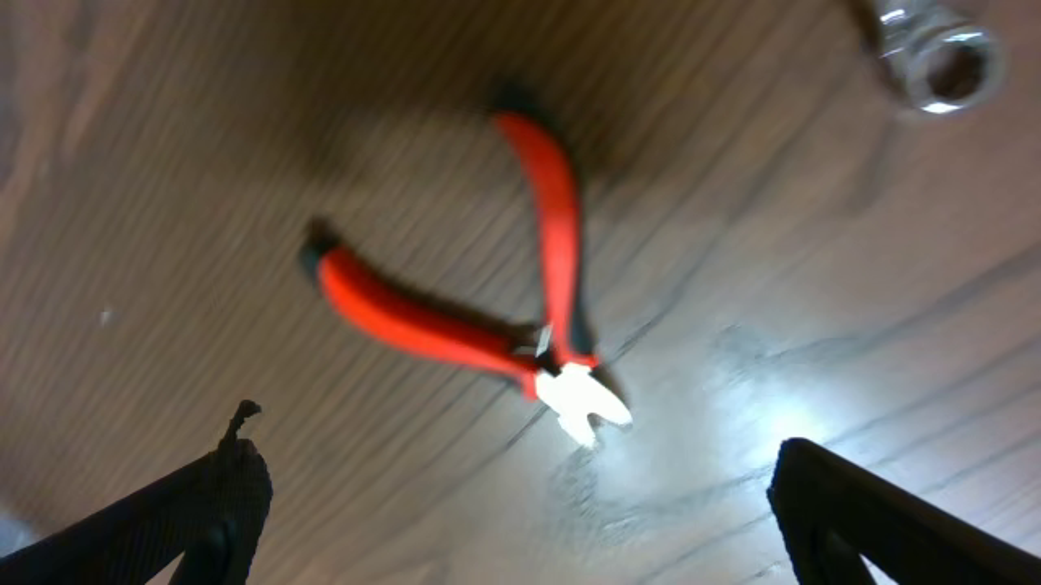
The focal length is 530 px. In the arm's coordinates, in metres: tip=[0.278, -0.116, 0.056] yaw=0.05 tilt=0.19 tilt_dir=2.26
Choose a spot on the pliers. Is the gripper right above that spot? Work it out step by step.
Pliers: at (550, 371)
Where the gripper would land: (542, 346)
Offset right in the picture ≈ 0.003 m
Offset up in the picture ≈ -0.007 m
Picture right, in the arm's axes = (cos(yaw), sin(yaw)) = (cos(0.05), sin(0.05)) = (0.999, 0.050)
Picture up, in the arm's axes = (-sin(yaw), cos(yaw)) = (-0.050, 0.999)
Move = offset right · picture right + offset up · picture up = 0.003 · (0.999, 0.050) + (-0.007) · (-0.050, 0.999) = (0.003, -0.007) m
Goal = tip + move = (0.278, -0.116) + (0.003, -0.007) = (0.281, -0.123) m
Distance to move = √(0.003² + (-0.007)²) = 0.008 m
Lined up (within 0.02 m)? 0.008 < 0.02, so yes
